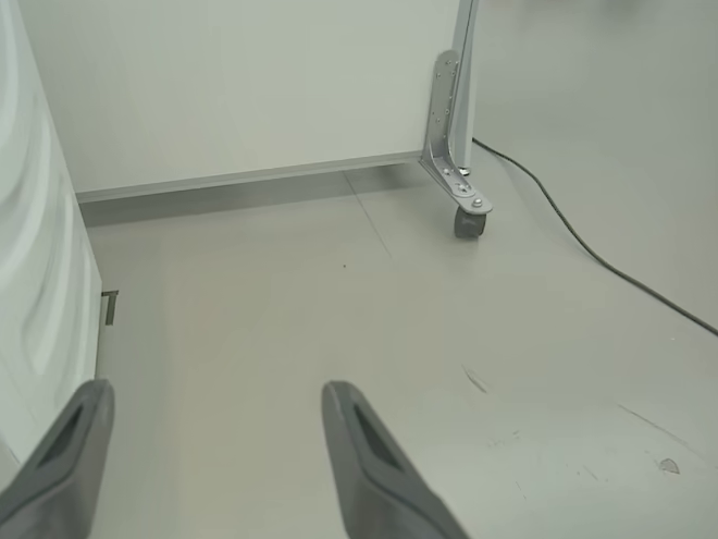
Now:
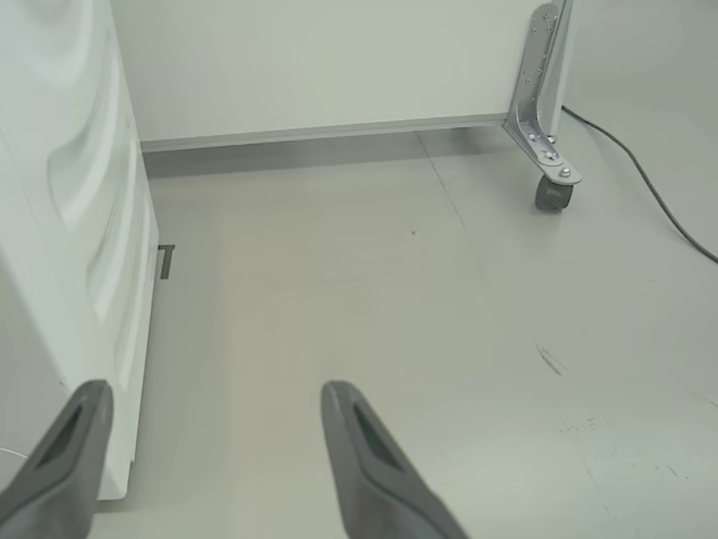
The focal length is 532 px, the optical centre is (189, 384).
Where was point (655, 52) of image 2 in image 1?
[554, 86]
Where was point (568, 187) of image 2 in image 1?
[481, 216]
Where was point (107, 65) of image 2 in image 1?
[36, 127]
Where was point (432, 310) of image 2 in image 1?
[365, 340]
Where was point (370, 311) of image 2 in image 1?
[307, 345]
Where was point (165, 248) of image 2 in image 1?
[109, 295]
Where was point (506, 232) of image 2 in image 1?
[429, 261]
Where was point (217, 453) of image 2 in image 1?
[167, 494]
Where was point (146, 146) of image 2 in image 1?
[82, 197]
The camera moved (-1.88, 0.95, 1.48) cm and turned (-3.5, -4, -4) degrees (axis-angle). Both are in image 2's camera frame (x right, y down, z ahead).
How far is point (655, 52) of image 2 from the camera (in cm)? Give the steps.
Match in image 1: (554, 86)
Lens distortion: too large to triangulate
Depth ≈ 105.1 cm
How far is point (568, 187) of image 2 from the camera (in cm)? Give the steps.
Match in image 1: (481, 216)
Lens distortion: too large to triangulate
Depth ≈ 69.9 cm
